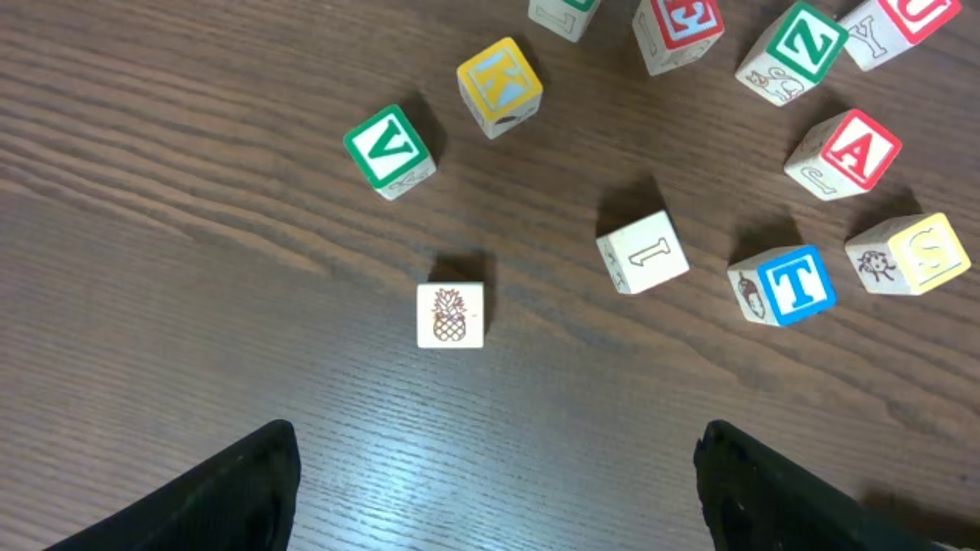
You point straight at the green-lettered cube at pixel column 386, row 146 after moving 48 millimeters to the left and 26 millimeters up.
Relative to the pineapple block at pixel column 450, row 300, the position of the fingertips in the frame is lower.
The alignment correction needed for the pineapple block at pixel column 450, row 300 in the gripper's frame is 19 millimeters to the left and 38 millimeters down.
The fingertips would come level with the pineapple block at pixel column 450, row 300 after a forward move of 129 millimeters.
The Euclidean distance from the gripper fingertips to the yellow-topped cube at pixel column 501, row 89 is 179 millimeters.
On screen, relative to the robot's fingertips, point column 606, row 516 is lower.
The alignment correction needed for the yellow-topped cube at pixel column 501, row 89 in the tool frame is 4 millimeters to the right and 49 millimeters up.
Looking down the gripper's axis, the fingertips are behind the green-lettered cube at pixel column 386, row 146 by 160 millimeters.
